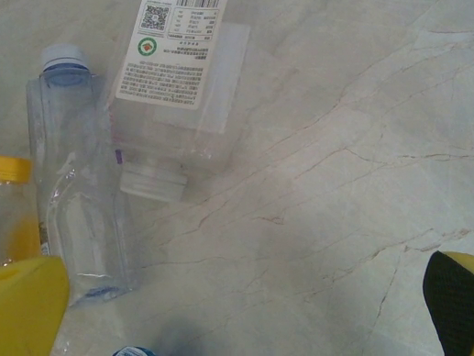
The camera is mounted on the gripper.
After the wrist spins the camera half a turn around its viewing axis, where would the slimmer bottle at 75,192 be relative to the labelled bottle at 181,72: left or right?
right
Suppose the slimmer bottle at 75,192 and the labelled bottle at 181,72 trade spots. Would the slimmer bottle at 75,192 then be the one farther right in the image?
yes
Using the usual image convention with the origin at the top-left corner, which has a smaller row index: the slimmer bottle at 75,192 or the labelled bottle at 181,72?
the labelled bottle
